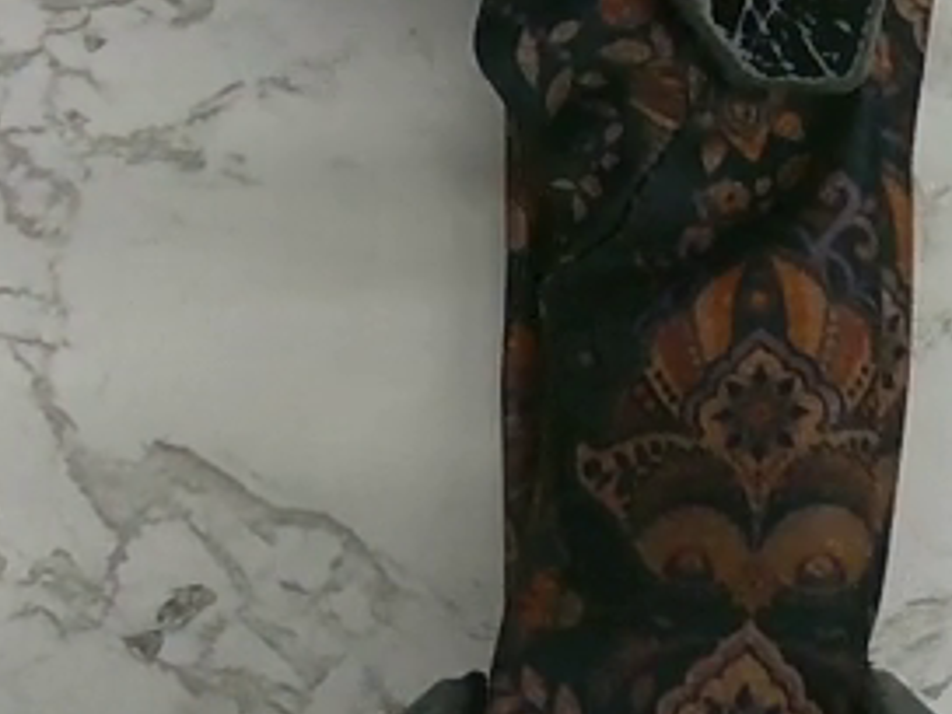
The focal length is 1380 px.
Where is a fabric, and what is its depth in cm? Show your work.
Position in the image: (708, 285)
Edge pixels: (510, 286), (907, 322)
Apparent size = sqrt((907 - 510)^2 + (322 - 286)^2) = 399 px
Physical size: about 3.9 cm
Depth = focal length * physical size / apparent size = 1380 * 3.9 / 399 = 13.5 cm
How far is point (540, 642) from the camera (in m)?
0.131
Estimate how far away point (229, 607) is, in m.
0.164
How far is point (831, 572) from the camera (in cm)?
12.9
